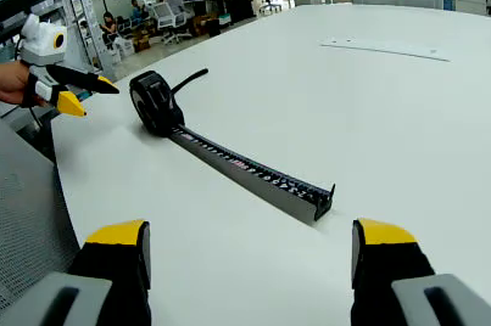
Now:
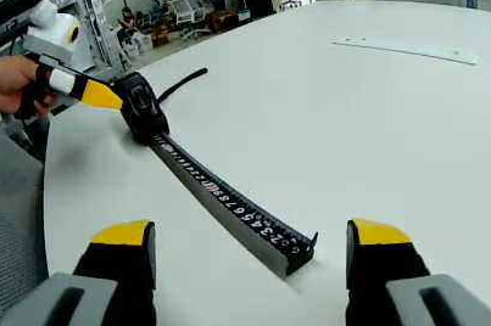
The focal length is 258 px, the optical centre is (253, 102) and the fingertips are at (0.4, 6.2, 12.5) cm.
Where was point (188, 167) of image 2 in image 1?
[212, 150]
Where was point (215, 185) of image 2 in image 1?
[240, 162]
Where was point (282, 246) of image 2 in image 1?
[308, 198]
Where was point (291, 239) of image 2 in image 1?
[314, 193]
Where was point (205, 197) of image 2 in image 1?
[232, 172]
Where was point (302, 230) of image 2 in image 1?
[321, 186]
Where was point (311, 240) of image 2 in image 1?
[329, 191]
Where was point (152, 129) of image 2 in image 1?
[171, 122]
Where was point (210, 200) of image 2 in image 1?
[237, 173]
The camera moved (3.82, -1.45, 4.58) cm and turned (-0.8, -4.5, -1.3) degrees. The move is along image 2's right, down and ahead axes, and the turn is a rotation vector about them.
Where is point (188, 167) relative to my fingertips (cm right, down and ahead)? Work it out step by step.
Same point in image 1: (212, 150)
Lens distortion: small
Corrected for the turn = (212, 150) rotated by (0.8, 4.5, 1.3) degrees = (232, 145)
Parallax in x = 232 - 188 = 44 px
Pixels from centre = 232 - 253 = -21 px
Depth = (focal length * move right - pixels from centre * move ahead) / parallax = (258 * 3.82 - (-21) * 4.58) / 44 = (985.56 - (-96.18)) / 44 = 1081.74 / 44 = 24.6 cm
Right of the camera ≈ -6.5 cm
Down from the camera ≈ 6.5 cm
Offset = (right, down, depth) - fingertips = (-6.5, 6.5, 24.6) - (0.4, 6.2, 12.5) = (-6.9, 0.3, 12.1) cm
Between the fingers? no
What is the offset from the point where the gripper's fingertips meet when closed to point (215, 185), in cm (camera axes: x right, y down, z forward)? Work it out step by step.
Same point in image 1: (240, 162)
Lens distortion: small
Corrected for the turn = (240, 162) rotated by (0.8, 4.5, 1.3) degrees = (259, 158)
Parallax in x = 259 - 215 = 44 px
Pixels from centre = 259 - 253 = 6 px
Depth = (focal length * move right - pixels from centre * move ahead) / parallax = (258 * 3.82 - 6 * 4.58) / 44 = (985.56 - 27.48) / 44 = 958.08 / 44 = 21.8 cm
Right of the camera ≈ -3.4 cm
Down from the camera ≈ 7.4 cm
Offset = (right, down, depth) - fingertips = (-3.4, 7.4, 21.8) - (0.4, 6.2, 12.5) = (-3.8, 1.2, 9.3) cm
Between the fingers? no
